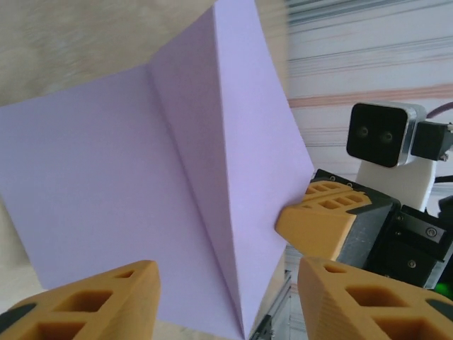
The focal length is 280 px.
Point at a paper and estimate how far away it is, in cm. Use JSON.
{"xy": [168, 161], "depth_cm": 12.7}
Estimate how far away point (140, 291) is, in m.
0.076
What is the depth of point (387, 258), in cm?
18.0
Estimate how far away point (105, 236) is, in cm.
14.2
